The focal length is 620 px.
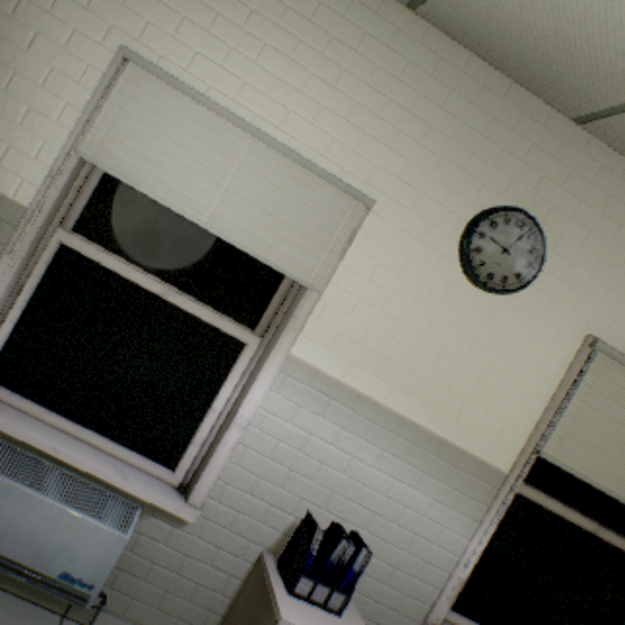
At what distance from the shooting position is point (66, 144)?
8.67 ft

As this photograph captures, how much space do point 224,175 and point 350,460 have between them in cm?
153

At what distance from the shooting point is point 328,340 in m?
3.05

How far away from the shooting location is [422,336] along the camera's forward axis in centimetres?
316

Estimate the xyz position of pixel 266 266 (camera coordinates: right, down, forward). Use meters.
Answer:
(-0.24, -0.23, 3.12)

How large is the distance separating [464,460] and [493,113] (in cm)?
175

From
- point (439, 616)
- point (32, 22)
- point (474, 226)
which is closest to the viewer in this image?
point (32, 22)

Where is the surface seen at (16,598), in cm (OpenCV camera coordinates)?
(-138, 132, 281)

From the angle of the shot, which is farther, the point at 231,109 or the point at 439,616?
the point at 439,616

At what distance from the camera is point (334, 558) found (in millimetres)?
2845

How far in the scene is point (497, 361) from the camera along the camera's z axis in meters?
3.27

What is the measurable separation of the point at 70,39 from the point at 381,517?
271cm

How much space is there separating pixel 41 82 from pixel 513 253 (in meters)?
2.35

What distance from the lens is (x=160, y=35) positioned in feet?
8.86

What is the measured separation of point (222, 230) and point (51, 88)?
0.98 meters

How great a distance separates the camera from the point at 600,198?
329 cm

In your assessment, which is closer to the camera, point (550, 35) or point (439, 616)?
point (550, 35)

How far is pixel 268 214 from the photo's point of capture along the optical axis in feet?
9.35

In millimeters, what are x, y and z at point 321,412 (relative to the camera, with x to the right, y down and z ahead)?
(32, 485, 3085)

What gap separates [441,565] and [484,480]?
0.49 m

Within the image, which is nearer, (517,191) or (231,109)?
(231,109)

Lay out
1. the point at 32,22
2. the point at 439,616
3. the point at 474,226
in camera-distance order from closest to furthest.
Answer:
the point at 32,22, the point at 474,226, the point at 439,616

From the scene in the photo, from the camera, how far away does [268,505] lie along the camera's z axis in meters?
3.08
